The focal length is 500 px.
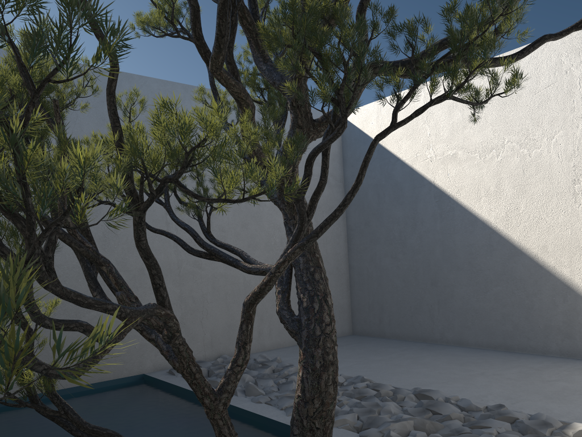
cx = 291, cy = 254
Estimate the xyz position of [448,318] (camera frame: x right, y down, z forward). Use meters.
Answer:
(1.63, 0.65, 5.18)

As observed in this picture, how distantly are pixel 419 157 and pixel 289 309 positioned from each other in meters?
3.86

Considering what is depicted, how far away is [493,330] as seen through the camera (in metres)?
4.80

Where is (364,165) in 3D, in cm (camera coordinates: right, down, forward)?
(21, -26, 144)

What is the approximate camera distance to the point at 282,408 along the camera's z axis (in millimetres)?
3213

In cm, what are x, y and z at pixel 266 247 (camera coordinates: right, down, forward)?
(-27, -8, 550)

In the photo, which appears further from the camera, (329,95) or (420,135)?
(420,135)

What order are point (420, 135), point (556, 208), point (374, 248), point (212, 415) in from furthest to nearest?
point (374, 248)
point (420, 135)
point (556, 208)
point (212, 415)

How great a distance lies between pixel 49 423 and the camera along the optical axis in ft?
11.1

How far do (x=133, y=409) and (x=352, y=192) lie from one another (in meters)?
2.80

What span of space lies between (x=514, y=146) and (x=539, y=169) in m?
0.33

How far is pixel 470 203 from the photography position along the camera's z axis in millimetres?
4944

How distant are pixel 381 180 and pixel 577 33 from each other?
91.8 inches

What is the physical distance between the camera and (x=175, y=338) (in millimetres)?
1417

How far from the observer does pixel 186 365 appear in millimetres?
1620

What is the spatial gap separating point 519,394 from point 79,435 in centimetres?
274

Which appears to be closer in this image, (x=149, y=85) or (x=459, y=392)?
(x=459, y=392)

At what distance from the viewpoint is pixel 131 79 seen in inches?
182

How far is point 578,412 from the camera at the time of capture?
2.86 meters

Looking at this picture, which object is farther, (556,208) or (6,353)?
(556,208)

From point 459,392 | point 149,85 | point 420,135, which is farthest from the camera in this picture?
point 420,135

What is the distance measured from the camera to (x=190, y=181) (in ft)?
16.3

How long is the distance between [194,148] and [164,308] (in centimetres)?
51
